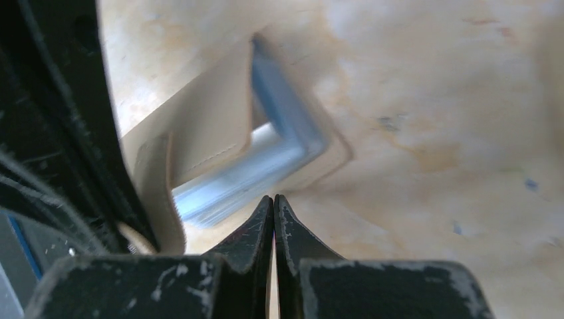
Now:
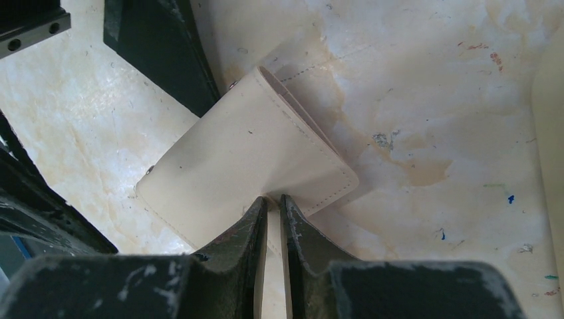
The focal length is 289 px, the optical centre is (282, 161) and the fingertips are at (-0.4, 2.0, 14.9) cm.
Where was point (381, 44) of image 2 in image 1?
[386, 24]
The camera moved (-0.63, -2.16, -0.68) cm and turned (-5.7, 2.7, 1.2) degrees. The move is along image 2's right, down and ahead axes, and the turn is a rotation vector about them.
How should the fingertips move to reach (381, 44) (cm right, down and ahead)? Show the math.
In image 1: (386, 24)
Lens distortion: small
Corrected for the turn = (386, 24) rotated by (5.7, -2.7, -1.2) degrees = (373, -13)
Disparity in y = -13 − 44 = -57 px
Pixels from centre = -13 − 161 = -174 px
Depth = (focal length × move down − pixels from centre × move ahead) / disparity = (289 × (-2.16) − (-174) × (-0.68)) / (-57) = (-624.24 − 118.32) / (-57) = -742.56 / (-57) = 13.0 cm
Right of the camera = (x − centre x) × depth / focal length = (381 − 282) × 13.0 / 289 = 4.5 cm
Down from the camera = (y − centre y) × depth / focal length = (44 − 161) × 13.0 / 289 = -5.3 cm
Offset = (right, down, depth) − fingertips = (4.5, -5.3, 13.0) − (-0.4, 2.0, 14.9) = (4.9, -7.3, -1.9) cm
Between the fingers? no
